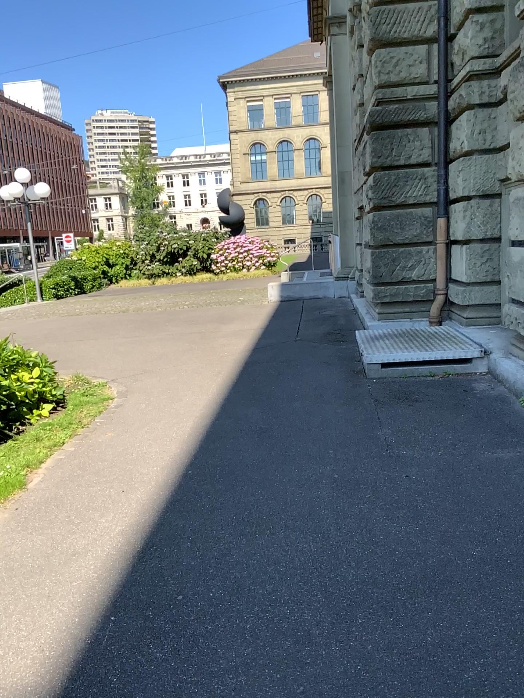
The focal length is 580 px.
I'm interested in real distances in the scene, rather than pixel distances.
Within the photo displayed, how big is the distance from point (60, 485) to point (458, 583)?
241 centimetres

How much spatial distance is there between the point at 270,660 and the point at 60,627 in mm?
857

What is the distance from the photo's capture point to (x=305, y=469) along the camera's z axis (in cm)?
357

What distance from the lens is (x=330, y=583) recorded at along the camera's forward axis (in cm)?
241

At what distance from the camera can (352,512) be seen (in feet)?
9.80

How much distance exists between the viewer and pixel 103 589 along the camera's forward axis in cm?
250

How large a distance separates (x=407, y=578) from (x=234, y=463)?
1.55 meters

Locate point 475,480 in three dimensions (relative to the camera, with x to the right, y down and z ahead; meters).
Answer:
(1.19, 0.77, 3.23)

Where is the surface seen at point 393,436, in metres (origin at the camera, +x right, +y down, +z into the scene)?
(0.91, 0.65, 3.97)

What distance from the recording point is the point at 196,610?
7.55ft

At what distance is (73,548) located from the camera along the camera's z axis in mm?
2861

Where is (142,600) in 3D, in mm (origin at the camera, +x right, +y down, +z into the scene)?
(-493, 1073, 2402)

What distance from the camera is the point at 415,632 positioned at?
209cm

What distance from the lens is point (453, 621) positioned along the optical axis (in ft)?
6.99

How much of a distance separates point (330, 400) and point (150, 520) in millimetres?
2157

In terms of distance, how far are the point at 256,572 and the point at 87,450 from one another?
2059mm

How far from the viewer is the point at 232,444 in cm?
406
